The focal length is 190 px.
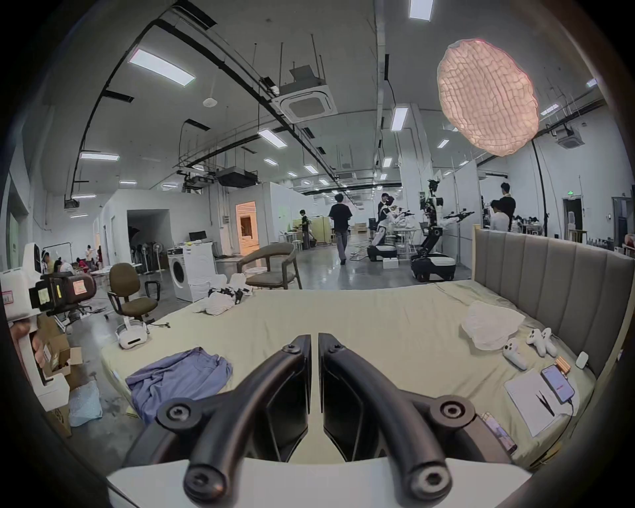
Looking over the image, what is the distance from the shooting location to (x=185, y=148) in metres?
6.07

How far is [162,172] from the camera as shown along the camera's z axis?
5.84 m

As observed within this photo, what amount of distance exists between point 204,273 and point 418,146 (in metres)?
7.01

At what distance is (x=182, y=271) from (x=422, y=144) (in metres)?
7.38

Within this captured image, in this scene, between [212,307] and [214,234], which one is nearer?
[212,307]

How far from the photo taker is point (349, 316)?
2.820 ft

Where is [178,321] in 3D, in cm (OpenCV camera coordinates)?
(-80.7, 39.1, 85.3)

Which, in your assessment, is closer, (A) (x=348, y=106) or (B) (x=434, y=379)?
(B) (x=434, y=379)

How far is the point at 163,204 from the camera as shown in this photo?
5.61 metres

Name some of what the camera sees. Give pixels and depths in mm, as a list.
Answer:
- wide olive-green bed sheet (378, 317): 808 mm
- crumpled blue short-sleeved shirt (178, 374): 445 mm

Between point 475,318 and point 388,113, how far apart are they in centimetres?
741.0

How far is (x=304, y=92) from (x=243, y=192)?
5988mm

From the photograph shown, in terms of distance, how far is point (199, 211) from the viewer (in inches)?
280.47

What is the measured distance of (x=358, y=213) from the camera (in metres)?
7.96

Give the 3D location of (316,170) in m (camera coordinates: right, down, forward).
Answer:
(-0.044, -3.720, 7.815)

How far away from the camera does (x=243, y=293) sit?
122.2 centimetres

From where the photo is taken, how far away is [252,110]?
4.87m
